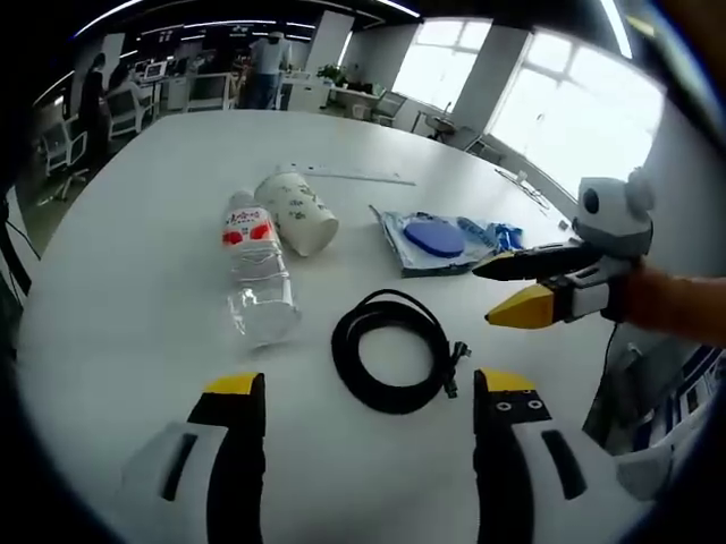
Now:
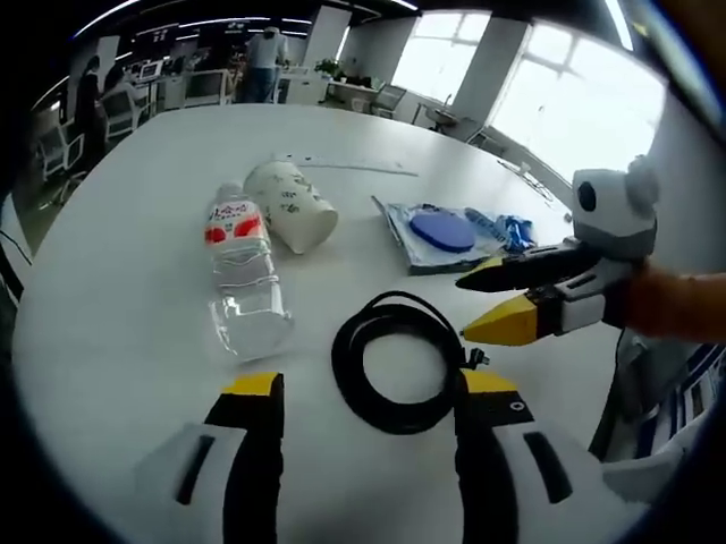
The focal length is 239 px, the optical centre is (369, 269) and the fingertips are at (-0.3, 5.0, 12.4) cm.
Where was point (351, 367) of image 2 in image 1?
[349, 355]
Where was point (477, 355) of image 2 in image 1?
[460, 348]
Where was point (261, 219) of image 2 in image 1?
[272, 224]
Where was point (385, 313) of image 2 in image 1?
[378, 309]
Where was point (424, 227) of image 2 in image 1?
[417, 234]
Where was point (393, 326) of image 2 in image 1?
[385, 321]
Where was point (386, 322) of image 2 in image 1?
[379, 317]
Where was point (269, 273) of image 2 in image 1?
[280, 270]
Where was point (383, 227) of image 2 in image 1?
[379, 234]
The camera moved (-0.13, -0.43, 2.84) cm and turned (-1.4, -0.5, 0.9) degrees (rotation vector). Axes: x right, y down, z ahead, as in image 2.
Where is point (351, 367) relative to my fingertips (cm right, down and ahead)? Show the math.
In image 1: (349, 355)
Lens distortion: too large to triangulate
Depth by eye ≈ 15.7 cm
Right of the camera ≈ -1.2 cm
Down from the camera ≈ 6.8 cm
From the fingertips = (right, down, depth) - fingertips = (-1.2, 6.8, 15.7) - (-0.3, 5.0, 12.4) = (-0.9, 1.8, 3.3) cm
If I closed now, would that point be between the fingertips? no
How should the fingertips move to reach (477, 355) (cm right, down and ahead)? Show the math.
In image 1: (460, 348)
Lens distortion: too large to triangulate
Depth by eye ≈ 18.0 cm
Right of the camera ≈ 9.2 cm
Down from the camera ≈ 7.3 cm
From the fingertips = (right, down, depth) - fingertips = (9.2, 7.3, 18.0) - (-0.3, 5.0, 12.4) = (9.5, 2.3, 5.6) cm
If I closed now, would that point be between the fingertips? no
